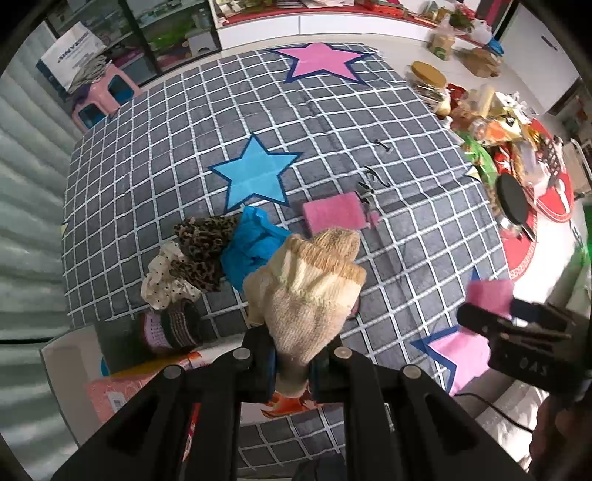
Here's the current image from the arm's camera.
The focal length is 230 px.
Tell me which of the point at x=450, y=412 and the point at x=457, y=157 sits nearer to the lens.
point at x=450, y=412

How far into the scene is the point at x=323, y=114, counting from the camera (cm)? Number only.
32.2

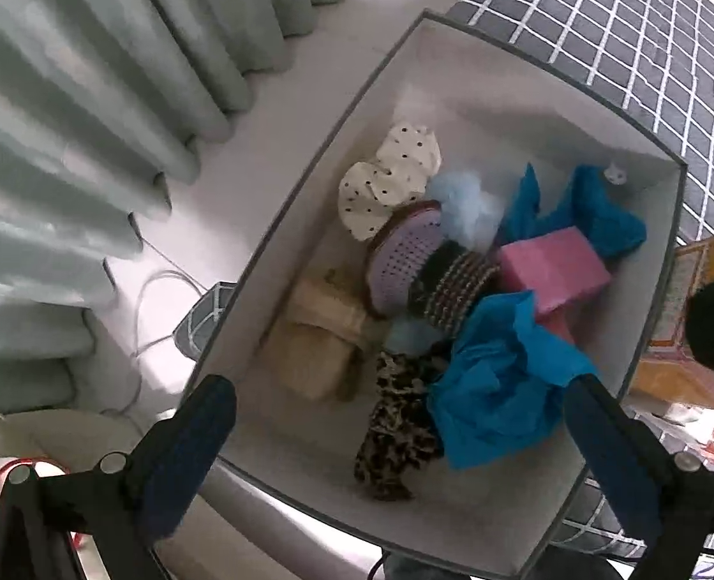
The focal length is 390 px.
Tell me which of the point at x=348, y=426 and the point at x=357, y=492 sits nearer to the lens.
point at x=357, y=492

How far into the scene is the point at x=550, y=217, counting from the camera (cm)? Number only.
24.9

